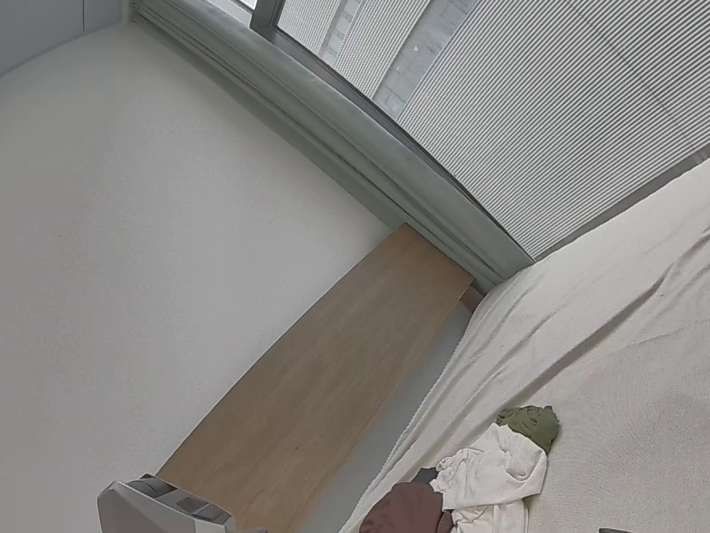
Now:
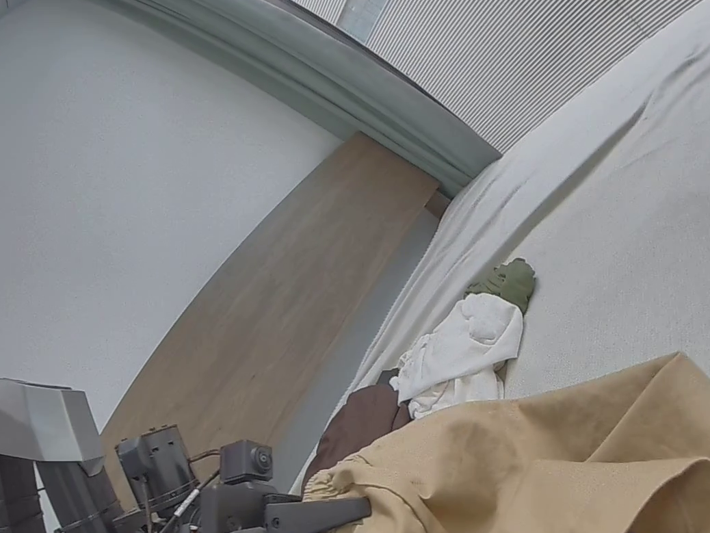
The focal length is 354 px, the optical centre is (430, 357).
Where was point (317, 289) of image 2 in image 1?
[359, 373]
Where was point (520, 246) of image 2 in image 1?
[547, 385]
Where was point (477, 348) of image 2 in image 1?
[512, 482]
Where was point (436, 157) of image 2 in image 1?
[472, 256]
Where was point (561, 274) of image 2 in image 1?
[579, 428]
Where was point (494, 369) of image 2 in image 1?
[523, 500]
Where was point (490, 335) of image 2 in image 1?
[522, 472]
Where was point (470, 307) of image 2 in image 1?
[506, 441]
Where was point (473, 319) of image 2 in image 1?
[509, 455]
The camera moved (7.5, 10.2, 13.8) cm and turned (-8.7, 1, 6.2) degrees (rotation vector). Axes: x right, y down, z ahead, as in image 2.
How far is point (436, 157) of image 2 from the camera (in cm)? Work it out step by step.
In image 1: (472, 256)
Lens distortion: too large to triangulate
Depth ≈ 120.3 cm
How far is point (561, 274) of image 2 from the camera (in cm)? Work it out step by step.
In image 1: (579, 428)
Lens distortion: too large to triangulate
Depth ≈ 38.7 cm
